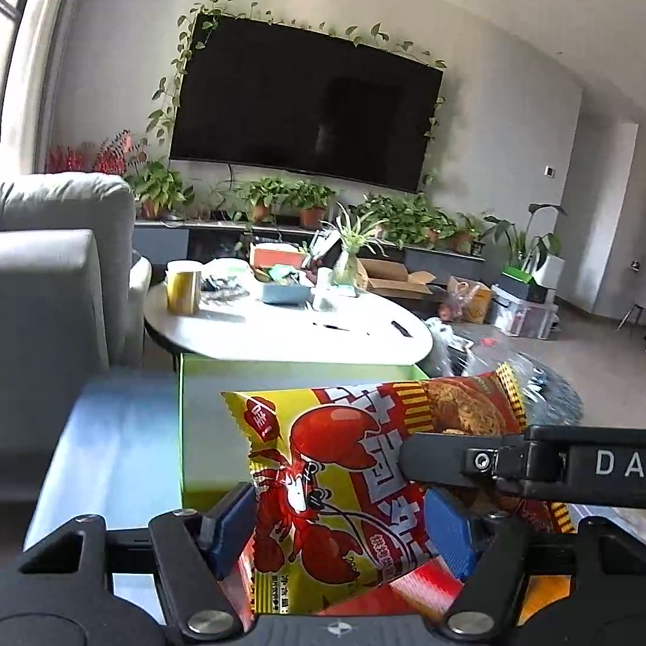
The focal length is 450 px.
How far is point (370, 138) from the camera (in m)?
2.42
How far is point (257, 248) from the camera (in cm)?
132.6
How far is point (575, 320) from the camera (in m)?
3.76
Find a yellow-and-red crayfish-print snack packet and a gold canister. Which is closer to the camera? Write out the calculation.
Yellow-and-red crayfish-print snack packet: at (340, 497), depth ≈ 15.0 cm
Gold canister: at (184, 285), depth ≈ 95.0 cm
Comparison: 15.0 < 95.0
Closer to the camera: yellow-and-red crayfish-print snack packet
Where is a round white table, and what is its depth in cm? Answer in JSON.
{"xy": [280, 330], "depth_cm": 99.9}
